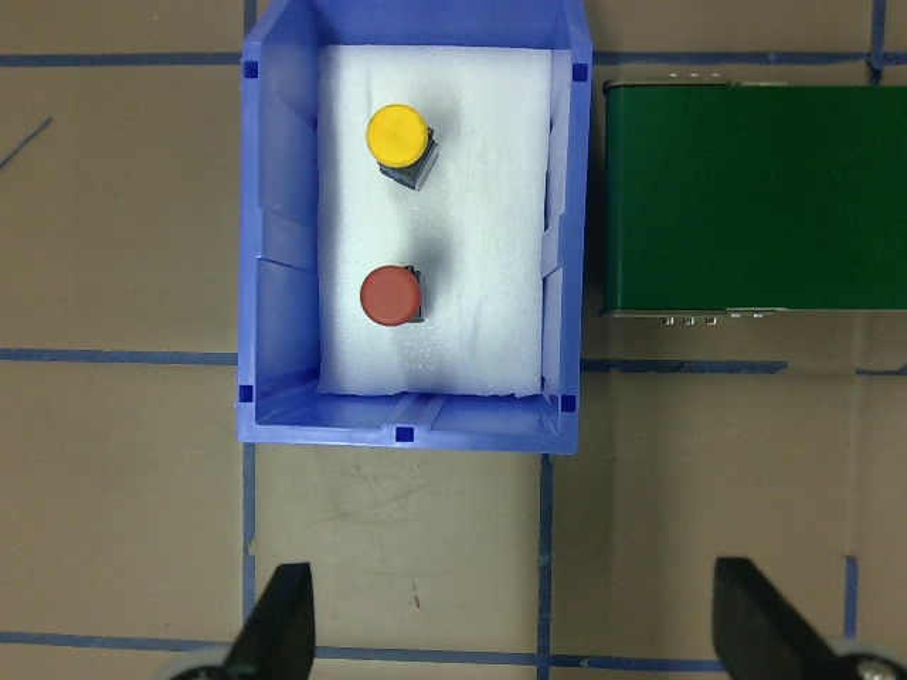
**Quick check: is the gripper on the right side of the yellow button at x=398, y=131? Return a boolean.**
true

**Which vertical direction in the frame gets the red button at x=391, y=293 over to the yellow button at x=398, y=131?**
up

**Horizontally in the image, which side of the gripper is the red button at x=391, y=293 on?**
left

